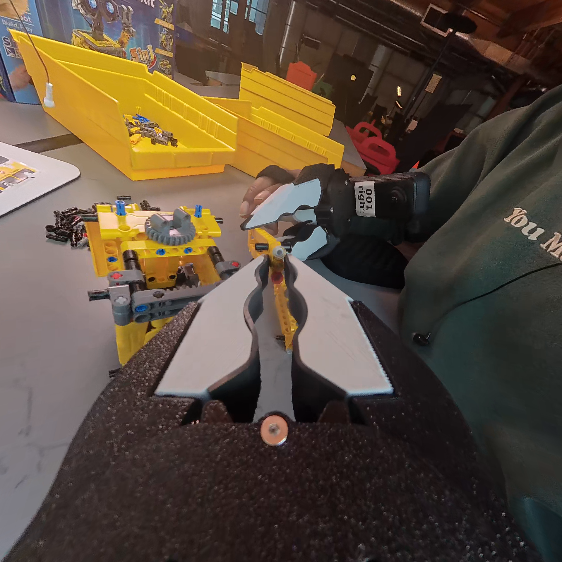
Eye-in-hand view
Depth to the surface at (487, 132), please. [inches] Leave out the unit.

12.8

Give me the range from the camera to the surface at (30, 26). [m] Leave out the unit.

0.375

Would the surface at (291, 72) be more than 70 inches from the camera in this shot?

yes

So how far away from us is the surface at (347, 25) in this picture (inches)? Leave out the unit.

162.9

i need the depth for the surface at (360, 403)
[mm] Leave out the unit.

62

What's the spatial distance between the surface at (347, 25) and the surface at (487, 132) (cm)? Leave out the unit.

579.3

